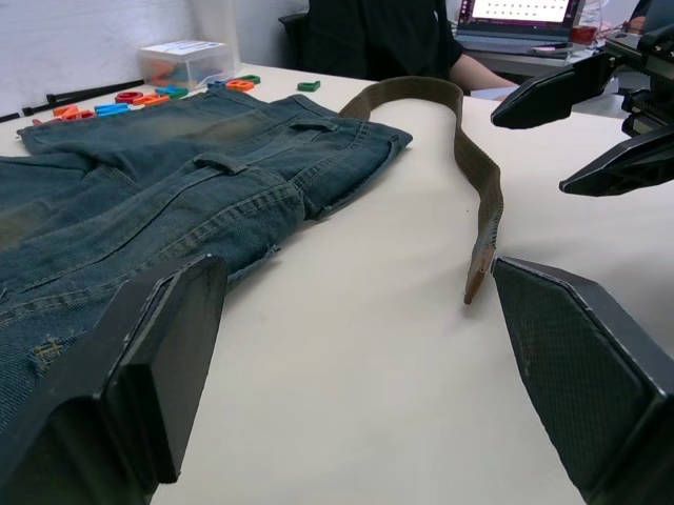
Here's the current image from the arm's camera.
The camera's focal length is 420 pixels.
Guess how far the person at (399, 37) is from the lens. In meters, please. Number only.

0.893

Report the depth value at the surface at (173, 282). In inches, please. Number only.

2.9

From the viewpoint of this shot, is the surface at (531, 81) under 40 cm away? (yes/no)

Yes.

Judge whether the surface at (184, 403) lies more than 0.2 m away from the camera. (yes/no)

No.

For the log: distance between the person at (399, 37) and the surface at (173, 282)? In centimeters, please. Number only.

96.1

